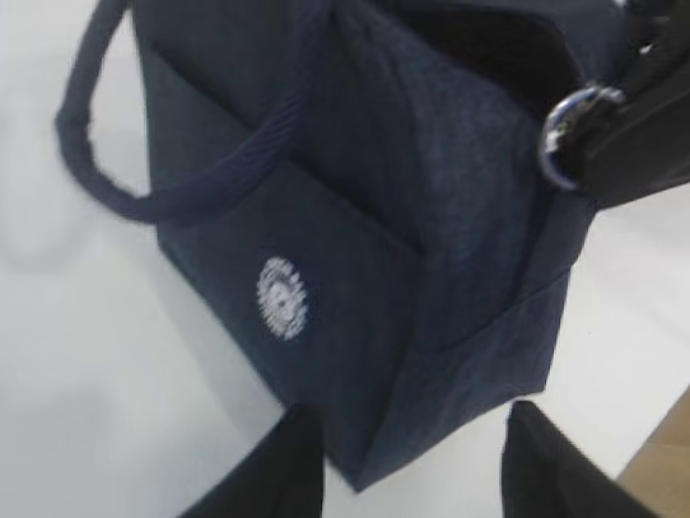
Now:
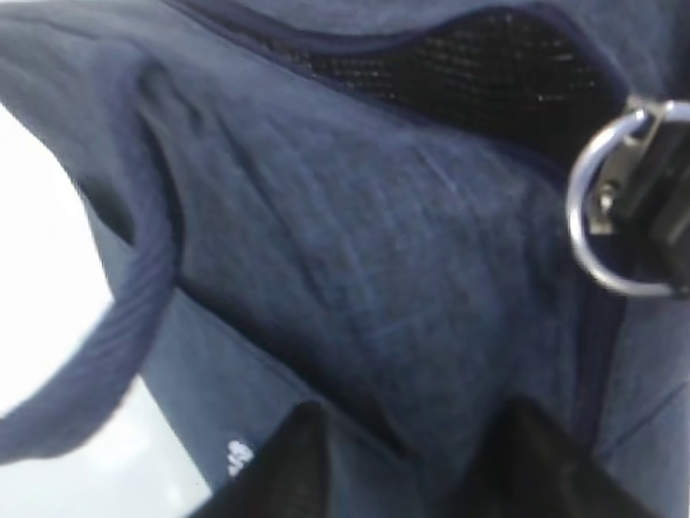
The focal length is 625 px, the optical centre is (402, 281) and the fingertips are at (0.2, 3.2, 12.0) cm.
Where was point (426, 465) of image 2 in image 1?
[436, 256]
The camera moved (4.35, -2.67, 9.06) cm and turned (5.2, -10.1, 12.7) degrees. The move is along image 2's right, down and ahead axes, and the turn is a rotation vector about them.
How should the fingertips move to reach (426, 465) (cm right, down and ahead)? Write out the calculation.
Same point in image 1: (436, 256)
Lens distortion: small
Without the rotation = (436, 256) rotated by (-5.2, 10.1, -12.7) degrees = (548, 293)
Disparity in y = 293 - 465 = -172 px
Pixels from centre = 293 - 281 = 12 px
Depth = (focal length * move down - pixels from centre * move ahead) / disparity = (625 * (-2.67) - 12 * 9.06) / (-172) = (-1668.75 - 108.72) / (-172) = -1777.47 / (-172) = 10.3 cm
Right of the camera = (x - centre x) * depth / focal length = (426 - 402) * 10.3 / 625 = 0.4 cm
Down from the camera = (y - centre y) * depth / focal length = (465 - 281) * 10.3 / 625 = 3.0 cm
From the fingertips = (right, down, depth) - fingertips = (0.4, 3.0, 10.3) - (0.2, 3.2, 12.0) = (0.2, -0.2, -1.7) cm
Between the fingers? yes
